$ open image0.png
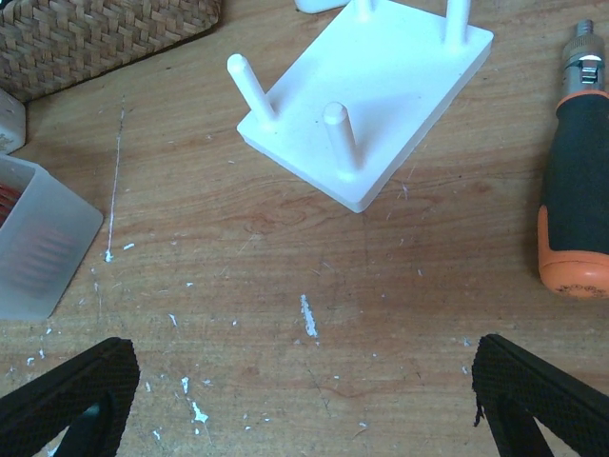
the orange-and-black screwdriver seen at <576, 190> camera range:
0.184 meters
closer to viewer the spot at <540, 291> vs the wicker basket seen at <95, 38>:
The spot at <540, 291>
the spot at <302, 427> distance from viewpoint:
0.207 meters
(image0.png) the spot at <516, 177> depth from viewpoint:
0.228 meters
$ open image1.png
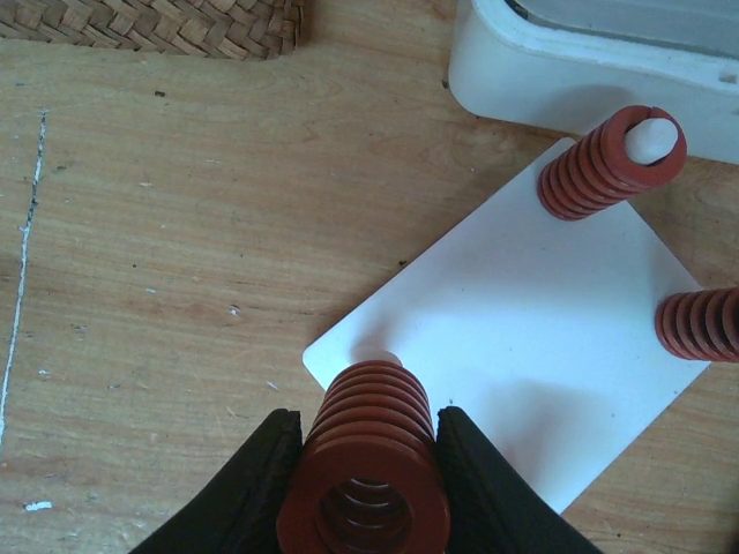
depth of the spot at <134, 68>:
0.210 meters
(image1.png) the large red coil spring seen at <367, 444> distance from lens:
0.077 meters
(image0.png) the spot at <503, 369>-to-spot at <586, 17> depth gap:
0.176 meters
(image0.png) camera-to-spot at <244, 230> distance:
0.267 meters
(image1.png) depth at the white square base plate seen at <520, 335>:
0.193 meters
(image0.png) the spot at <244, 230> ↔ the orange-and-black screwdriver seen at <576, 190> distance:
0.199 meters
